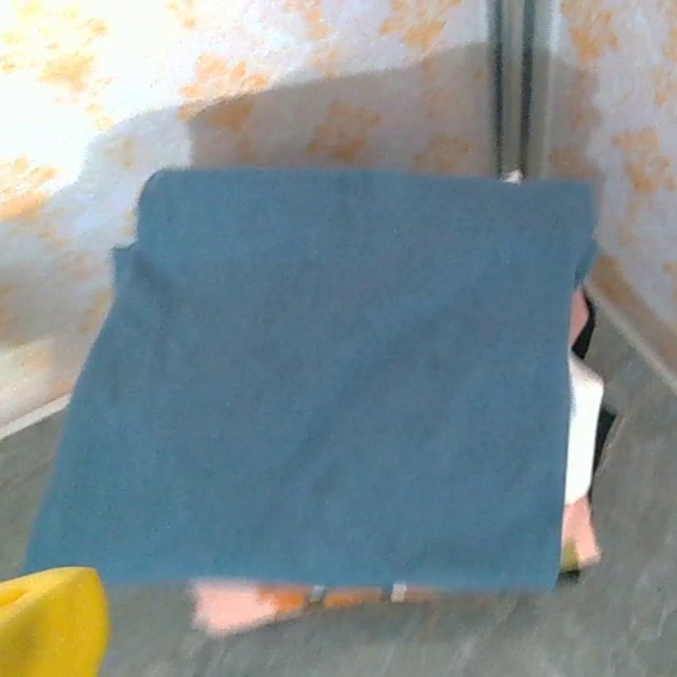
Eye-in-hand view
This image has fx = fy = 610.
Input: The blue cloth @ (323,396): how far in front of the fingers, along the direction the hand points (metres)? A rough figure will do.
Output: 0.18 metres
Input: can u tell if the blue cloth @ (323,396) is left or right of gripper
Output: left
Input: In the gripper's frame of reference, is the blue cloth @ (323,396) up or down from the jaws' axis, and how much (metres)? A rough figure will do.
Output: down 0.06 metres
